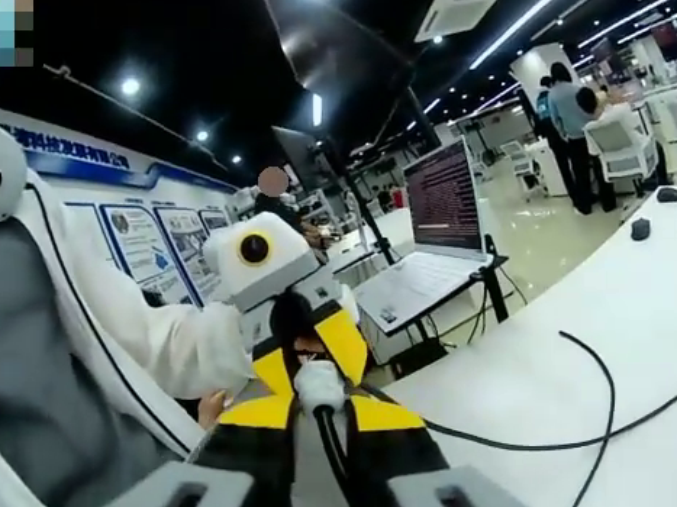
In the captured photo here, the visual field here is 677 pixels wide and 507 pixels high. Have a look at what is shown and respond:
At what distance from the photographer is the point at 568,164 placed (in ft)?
8.307

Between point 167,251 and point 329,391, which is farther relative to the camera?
point 167,251

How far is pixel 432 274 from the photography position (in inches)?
25.51

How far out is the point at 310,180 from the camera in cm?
144.4

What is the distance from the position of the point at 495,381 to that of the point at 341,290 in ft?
1.309

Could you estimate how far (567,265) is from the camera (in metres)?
1.988

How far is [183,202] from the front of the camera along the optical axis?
2.899 m

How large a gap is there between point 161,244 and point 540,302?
253.6cm

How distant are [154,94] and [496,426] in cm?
313.2

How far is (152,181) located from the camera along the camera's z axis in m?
2.427

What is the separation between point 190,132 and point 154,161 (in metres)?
0.721

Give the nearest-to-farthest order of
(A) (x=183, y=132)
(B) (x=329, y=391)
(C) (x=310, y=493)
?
1. (B) (x=329, y=391)
2. (C) (x=310, y=493)
3. (A) (x=183, y=132)

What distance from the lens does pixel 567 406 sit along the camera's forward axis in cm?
29.5

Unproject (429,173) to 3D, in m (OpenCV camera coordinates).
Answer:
(0.220, -0.194, 0.697)

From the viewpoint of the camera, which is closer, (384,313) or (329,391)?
(329,391)

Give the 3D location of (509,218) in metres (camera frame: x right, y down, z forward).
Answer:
(2.437, -0.519, 3.851)

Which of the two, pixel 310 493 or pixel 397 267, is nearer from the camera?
pixel 310 493

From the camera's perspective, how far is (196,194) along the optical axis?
3284 millimetres

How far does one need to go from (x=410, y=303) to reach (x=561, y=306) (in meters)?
0.333

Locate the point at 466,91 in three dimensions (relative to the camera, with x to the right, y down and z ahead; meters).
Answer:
(2.563, -3.228, 5.107)

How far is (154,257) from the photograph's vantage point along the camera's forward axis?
2.053 m

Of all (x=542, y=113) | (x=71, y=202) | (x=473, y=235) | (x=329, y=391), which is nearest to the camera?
(x=329, y=391)

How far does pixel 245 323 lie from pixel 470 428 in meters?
0.368
